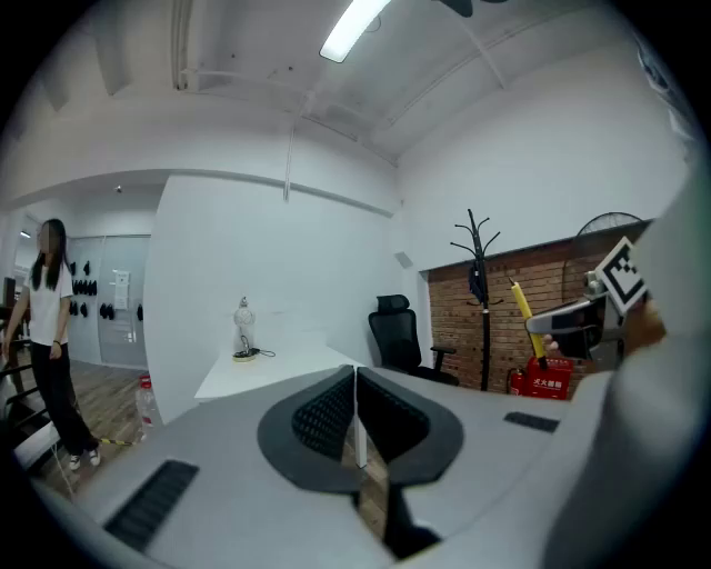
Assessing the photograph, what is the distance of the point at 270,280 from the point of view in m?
1.221

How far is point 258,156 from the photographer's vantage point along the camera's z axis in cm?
119.4

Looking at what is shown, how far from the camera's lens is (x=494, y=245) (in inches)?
48.69

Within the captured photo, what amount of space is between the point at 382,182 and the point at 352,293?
1.538m

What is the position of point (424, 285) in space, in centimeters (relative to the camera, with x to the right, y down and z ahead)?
(85.4, 2.0, 196.9)

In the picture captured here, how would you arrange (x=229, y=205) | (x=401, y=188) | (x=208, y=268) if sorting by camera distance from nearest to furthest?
1. (x=208, y=268)
2. (x=229, y=205)
3. (x=401, y=188)

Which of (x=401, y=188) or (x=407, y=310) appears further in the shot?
(x=401, y=188)

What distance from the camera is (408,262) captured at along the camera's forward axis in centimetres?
194.8

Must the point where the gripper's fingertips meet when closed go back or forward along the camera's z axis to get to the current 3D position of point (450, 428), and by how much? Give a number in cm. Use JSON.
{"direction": "back", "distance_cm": 6.7}

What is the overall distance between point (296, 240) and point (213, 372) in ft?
3.685

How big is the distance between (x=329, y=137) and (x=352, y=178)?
2.116 ft

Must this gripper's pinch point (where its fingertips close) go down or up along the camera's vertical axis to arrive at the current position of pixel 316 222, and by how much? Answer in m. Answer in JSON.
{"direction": "up", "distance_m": 0.619}

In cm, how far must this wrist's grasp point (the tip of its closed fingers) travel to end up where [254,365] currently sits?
106.4

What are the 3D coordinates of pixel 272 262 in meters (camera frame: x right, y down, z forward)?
(-0.651, -0.163, 1.244)

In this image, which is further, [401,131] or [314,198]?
[401,131]

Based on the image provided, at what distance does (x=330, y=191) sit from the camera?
1.552m

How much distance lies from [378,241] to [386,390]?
1893 millimetres

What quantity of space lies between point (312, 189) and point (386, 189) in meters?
1.038

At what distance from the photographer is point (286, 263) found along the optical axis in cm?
130.1

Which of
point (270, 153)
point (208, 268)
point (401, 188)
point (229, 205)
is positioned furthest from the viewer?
point (401, 188)

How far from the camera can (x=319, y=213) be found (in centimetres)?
152.3

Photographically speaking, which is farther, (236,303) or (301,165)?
(301,165)

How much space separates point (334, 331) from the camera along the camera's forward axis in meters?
1.447

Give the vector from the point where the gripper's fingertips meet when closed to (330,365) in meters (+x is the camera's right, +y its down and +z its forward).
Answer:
(-0.148, 0.411, 0.784)

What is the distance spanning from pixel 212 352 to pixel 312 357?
73.1 cm

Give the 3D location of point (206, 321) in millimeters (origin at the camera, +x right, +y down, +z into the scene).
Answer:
(-1045, 269, 934)

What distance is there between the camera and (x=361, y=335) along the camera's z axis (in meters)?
1.590
